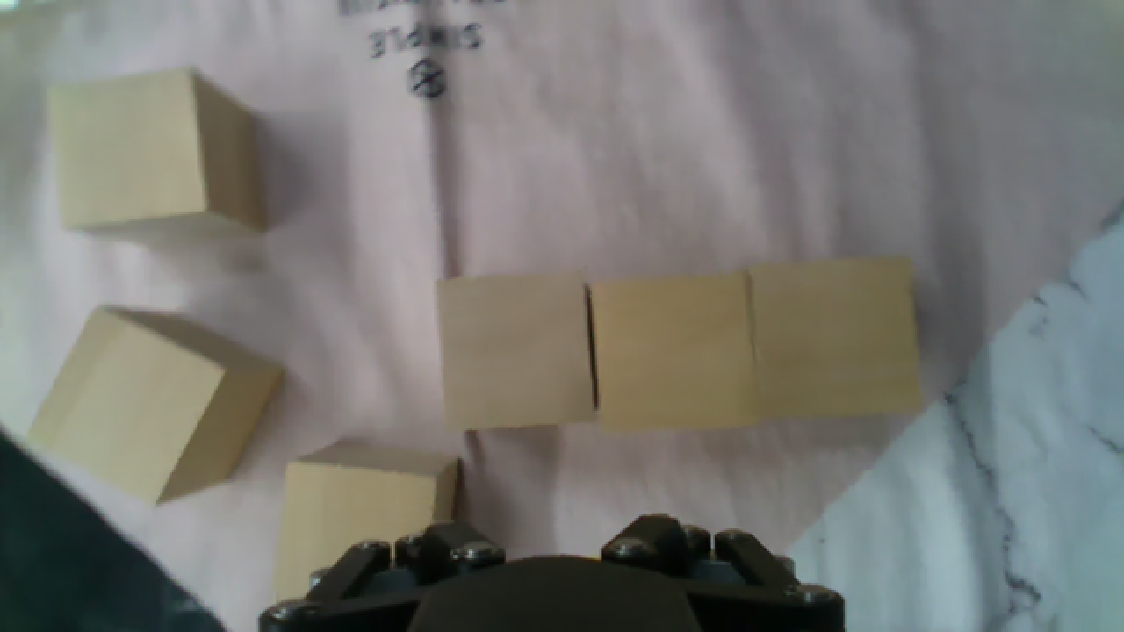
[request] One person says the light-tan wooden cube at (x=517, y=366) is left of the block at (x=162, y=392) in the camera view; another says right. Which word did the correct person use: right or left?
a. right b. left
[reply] a
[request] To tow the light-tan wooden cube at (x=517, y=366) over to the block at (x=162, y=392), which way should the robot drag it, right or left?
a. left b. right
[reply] a
